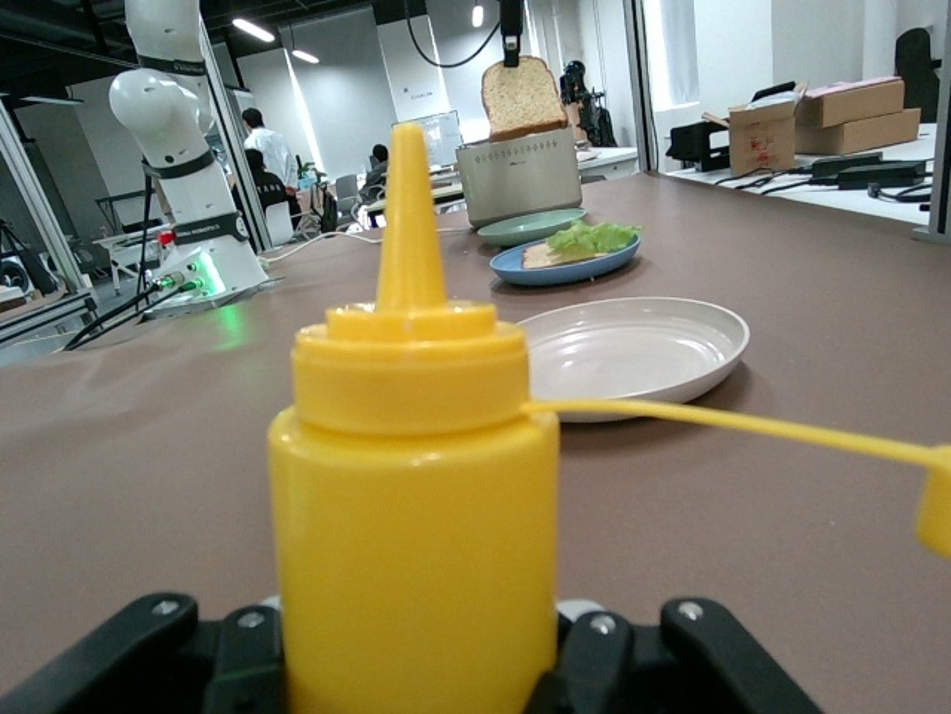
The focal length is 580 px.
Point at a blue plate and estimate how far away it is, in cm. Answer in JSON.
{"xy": [500, 264], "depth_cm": 77.7}
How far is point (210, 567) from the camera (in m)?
0.304
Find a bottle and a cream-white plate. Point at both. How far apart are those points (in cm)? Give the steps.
Bottle: pixel (413, 475), depth ~ 8.2 cm
Cream-white plate: pixel (626, 348), depth ~ 45.5 cm
Offset in the image plane ~ 12.8 cm
Depth offset = 45.5 - 8.2 = 37.3 cm
Total distance = sqrt(offset in the image plane**2 + depth offset**2) = sqrt(12.8**2 + 37.3**2) = 39.4 cm
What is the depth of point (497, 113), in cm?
114.8
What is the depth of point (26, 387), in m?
0.748
